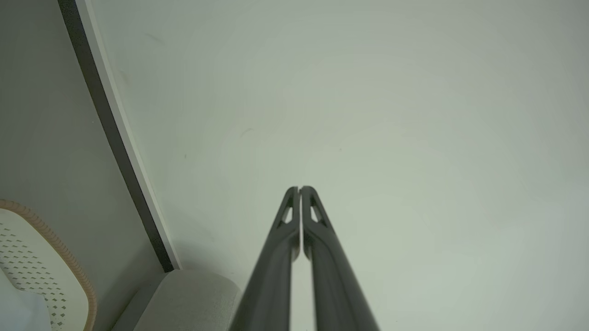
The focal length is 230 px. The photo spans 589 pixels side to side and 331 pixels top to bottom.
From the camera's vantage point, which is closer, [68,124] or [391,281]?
[68,124]

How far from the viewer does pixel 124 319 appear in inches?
22.93

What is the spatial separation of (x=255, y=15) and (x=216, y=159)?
0.351 m

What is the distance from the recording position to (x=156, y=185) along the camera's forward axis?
65.2 cm

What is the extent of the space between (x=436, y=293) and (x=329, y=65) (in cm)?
94.4

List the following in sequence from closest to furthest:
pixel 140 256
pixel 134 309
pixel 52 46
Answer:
1. pixel 52 46
2. pixel 134 309
3. pixel 140 256

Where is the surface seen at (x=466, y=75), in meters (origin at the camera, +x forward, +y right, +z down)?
(0.491, 0.389, -0.229)

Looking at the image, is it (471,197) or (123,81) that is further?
(471,197)

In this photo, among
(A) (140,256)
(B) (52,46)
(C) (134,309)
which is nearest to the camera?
(B) (52,46)

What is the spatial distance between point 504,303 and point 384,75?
42.45 inches

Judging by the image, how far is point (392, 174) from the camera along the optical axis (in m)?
0.621

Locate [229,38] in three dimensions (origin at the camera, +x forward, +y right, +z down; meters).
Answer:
(0.467, -0.138, -0.292)

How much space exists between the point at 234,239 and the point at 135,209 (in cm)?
31.6

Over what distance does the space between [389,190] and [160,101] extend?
646 millimetres

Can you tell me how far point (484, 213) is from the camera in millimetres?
675

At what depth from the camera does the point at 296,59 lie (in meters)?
0.485

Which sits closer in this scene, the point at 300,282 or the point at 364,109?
the point at 364,109

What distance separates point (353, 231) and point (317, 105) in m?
0.420

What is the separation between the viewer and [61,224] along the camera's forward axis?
450 mm

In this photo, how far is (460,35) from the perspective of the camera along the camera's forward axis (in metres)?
0.454

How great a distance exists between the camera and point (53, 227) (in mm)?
430

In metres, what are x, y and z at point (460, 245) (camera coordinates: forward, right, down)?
(0.746, 0.567, 0.239)

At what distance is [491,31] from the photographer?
0.447 meters
